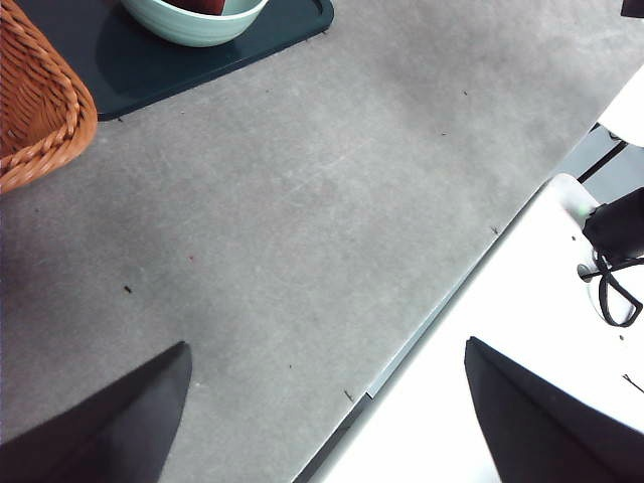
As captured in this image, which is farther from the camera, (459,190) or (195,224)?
(459,190)

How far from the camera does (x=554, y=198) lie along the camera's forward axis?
0.483 m

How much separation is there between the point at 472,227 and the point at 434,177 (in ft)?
0.192

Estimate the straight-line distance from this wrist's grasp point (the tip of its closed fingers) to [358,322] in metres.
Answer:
0.218

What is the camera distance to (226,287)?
1.010ft

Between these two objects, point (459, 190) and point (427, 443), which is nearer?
point (427, 443)

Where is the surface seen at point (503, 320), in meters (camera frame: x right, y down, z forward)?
(0.149, 0.067, 0.393)

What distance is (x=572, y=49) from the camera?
2.049 feet

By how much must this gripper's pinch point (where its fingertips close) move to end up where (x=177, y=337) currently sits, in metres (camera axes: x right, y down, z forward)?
(-0.095, 0.030, 0.160)

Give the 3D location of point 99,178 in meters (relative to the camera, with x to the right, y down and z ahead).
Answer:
(-0.150, -0.041, 0.300)

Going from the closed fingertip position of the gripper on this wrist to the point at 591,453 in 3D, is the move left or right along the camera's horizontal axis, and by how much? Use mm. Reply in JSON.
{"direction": "right", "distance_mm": 40}

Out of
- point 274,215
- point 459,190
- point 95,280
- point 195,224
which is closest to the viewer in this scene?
point 95,280

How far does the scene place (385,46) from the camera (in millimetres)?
469

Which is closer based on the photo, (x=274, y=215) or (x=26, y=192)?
(x=26, y=192)

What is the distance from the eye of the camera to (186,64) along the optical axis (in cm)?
35.5

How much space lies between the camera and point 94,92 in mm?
315

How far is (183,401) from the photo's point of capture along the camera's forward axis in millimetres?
116

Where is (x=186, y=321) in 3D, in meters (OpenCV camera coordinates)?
(-0.090, 0.050, 0.289)

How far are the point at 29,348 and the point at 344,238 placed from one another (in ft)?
0.708

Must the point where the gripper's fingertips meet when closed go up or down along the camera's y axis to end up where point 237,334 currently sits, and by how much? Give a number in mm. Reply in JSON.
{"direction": "down", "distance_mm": 31}

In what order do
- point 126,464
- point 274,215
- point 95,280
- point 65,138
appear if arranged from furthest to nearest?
point 274,215, point 95,280, point 65,138, point 126,464

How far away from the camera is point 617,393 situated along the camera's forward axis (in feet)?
1.363

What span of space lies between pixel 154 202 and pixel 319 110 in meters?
0.168

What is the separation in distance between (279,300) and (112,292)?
10.5cm

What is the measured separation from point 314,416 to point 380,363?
63 millimetres

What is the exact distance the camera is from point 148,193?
310 mm

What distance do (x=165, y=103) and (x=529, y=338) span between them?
1.161 ft
